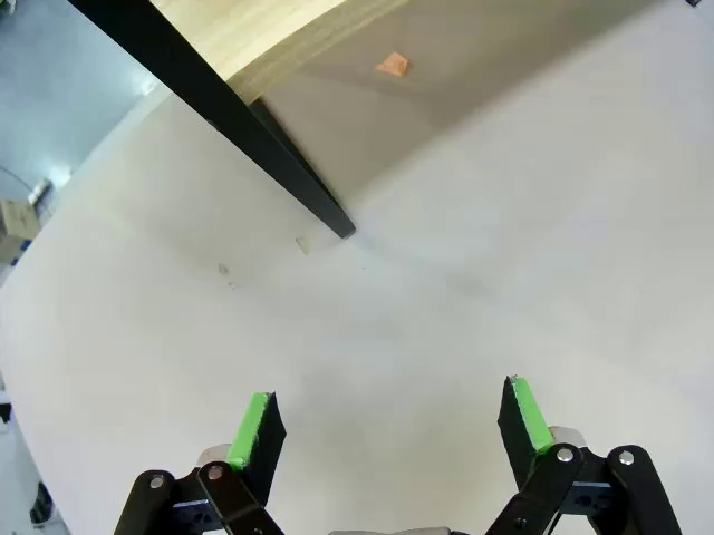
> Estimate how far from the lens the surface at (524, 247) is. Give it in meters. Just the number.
0.235
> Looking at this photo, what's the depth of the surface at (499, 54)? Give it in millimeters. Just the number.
256
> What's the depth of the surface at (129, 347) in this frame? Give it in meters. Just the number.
0.278
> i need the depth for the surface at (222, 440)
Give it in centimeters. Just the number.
25.4
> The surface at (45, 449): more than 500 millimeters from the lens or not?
No
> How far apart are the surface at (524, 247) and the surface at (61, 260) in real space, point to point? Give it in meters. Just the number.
0.385
